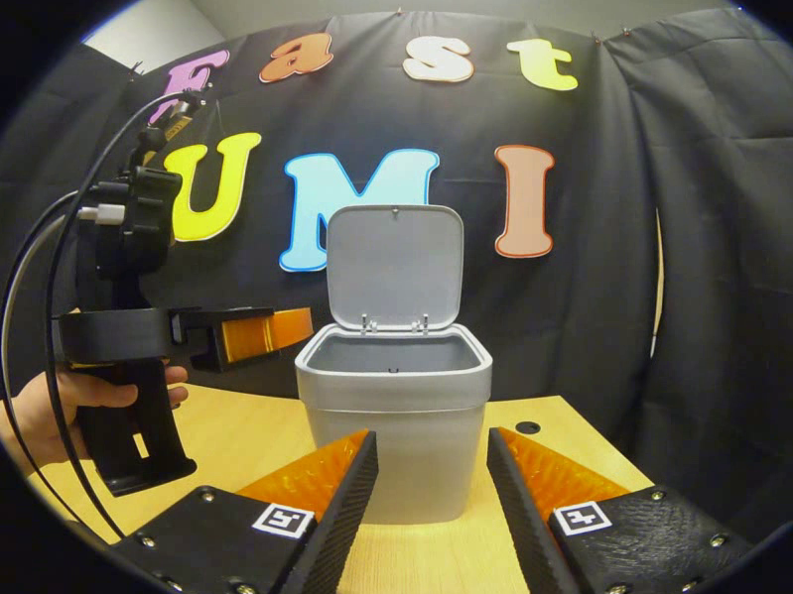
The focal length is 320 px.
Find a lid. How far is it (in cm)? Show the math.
Location: (395, 243)
Edges: (327, 268), (462, 268)
Apparent size = 462 - 327 = 135 px
Real size ≈ 19.3 cm
Depth = focal length * real size / apparent size = 320 * 19.3 / 135 = 45.7 cm
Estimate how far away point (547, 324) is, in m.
0.75
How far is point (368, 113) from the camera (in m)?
0.60
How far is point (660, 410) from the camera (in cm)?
61.6
